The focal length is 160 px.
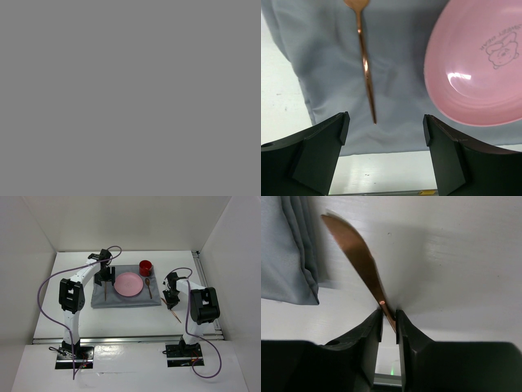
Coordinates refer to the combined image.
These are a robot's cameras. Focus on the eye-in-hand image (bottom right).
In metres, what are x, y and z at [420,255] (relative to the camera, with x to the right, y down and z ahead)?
(0.016, -0.024, 0.103)

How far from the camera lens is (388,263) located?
10.9 cm

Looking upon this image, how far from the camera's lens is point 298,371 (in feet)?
0.10

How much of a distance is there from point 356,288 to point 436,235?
2.82 inches

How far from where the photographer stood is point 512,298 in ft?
0.42

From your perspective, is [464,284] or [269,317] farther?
[269,317]

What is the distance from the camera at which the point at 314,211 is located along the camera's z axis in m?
0.09

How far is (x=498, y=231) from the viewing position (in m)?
0.09

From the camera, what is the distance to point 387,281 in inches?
4.73

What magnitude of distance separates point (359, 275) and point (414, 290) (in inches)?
1.74

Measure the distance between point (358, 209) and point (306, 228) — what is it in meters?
0.03

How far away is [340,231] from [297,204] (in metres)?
0.02

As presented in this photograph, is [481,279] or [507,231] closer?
[507,231]

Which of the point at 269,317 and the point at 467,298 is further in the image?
the point at 269,317

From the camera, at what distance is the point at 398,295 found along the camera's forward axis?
13.1 centimetres

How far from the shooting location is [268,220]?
80mm

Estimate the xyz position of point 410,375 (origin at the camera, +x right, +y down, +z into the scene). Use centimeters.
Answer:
(0.4, 2.4, 4.6)
